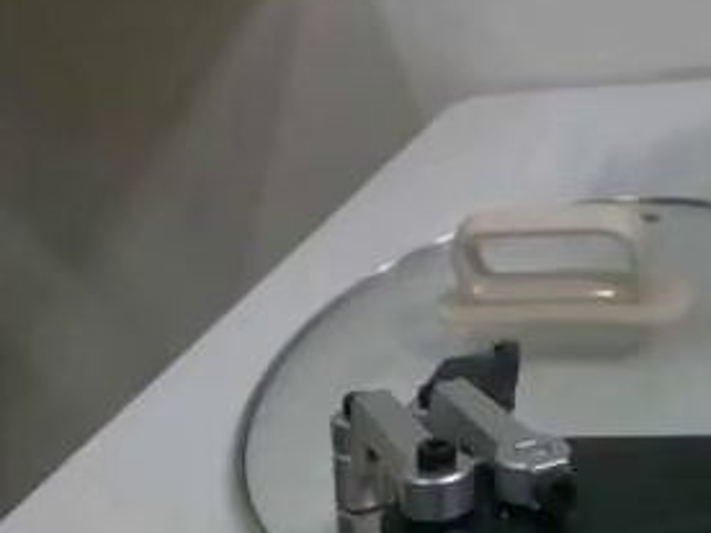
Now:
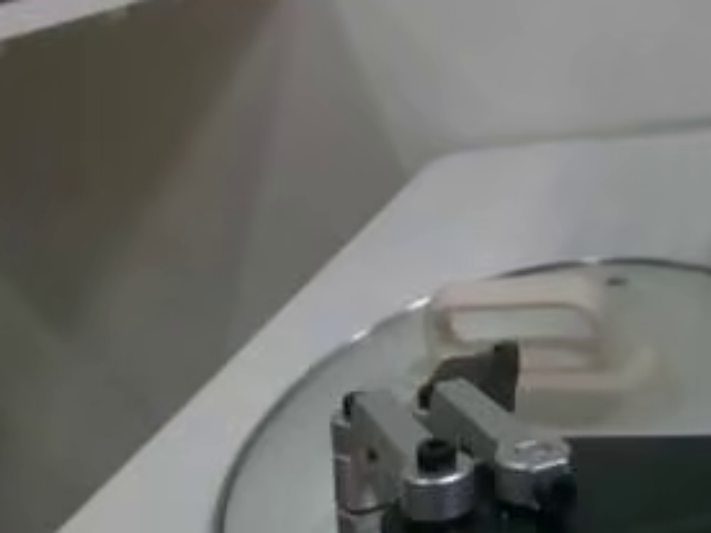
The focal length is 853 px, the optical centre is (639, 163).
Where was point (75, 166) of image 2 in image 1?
[91, 103]
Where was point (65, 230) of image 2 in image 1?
[81, 169]
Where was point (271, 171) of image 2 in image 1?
[289, 112]
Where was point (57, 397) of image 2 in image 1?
[73, 337]
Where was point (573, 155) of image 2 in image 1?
[598, 100]
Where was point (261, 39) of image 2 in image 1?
out of view
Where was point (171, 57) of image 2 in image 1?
out of view
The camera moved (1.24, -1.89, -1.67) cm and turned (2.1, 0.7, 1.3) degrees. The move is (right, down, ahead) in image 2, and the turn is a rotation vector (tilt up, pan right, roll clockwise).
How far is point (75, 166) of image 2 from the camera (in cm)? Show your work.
In image 1: (91, 103)
Lens distortion: small
Corrected for the turn = (91, 103) rotated by (-2.1, -0.7, -1.3) degrees = (76, 147)
Shift in y = 147 − 166 = -19 px
Pixels from centre = 147 − 163 = -16 px
Depth = (focal length × move down − pixels from centre × move ahead) ÷ shift = (853 × (-1.89) − (-16) × (-1.67)) ÷ (-19) = (-1612.17 − 26.72) ÷ (-19) = -1638.89 ÷ (-19) = 86.3 cm
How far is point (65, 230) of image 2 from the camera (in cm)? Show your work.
In image 1: (81, 169)
Lens distortion: small
Corrected for the turn = (81, 169) rotated by (-2.1, -0.7, -1.3) degrees = (66, 213)
Shift in y = 213 − 230 = -17 px
Pixels from centre = 213 − 163 = 50 px
Depth = (focal length × move down − pixels from centre × move ahead) ÷ shift = (853 × (-1.89) − 50 × (-1.67)) ÷ (-17) = (-1612.17 − (-83.5)) ÷ (-17) = -1528.67 ÷ (-17) = 89.9 cm
